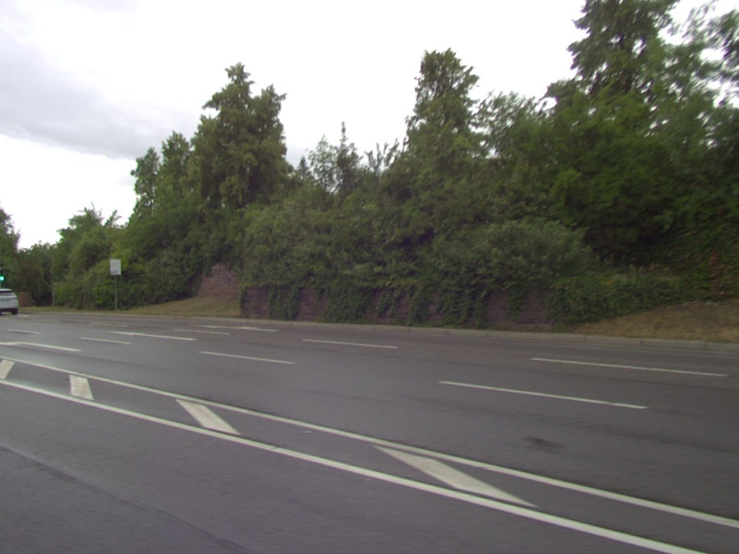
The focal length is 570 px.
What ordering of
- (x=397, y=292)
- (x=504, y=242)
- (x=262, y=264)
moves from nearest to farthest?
(x=504, y=242), (x=397, y=292), (x=262, y=264)

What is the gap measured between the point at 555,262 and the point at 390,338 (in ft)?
15.7

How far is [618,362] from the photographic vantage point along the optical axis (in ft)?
37.6

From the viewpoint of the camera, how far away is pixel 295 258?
2092cm

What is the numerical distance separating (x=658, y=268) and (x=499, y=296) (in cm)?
405

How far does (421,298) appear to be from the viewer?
56.9 feet

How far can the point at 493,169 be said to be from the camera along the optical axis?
17618mm

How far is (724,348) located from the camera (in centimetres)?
1243

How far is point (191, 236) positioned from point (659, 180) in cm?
2401

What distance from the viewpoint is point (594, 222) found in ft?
53.5

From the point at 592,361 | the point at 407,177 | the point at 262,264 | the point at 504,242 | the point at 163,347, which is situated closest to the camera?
the point at 592,361

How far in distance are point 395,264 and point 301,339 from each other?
4.07 m

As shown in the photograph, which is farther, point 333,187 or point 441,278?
point 333,187

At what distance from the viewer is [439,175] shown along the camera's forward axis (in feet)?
64.7

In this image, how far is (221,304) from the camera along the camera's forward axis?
27438 mm

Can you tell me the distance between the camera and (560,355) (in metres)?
12.5

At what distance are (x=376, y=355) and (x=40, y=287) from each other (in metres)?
57.6

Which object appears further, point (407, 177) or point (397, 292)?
point (407, 177)

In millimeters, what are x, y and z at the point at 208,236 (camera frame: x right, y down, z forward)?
(-9412, -2300, 32245)

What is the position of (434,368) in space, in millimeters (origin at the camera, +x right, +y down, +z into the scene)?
(1173, 1648, 10815)

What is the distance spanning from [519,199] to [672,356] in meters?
6.28

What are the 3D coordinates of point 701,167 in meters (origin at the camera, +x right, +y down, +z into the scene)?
(8.65, -2.81, 16.23)

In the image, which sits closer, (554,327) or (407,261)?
(554,327)
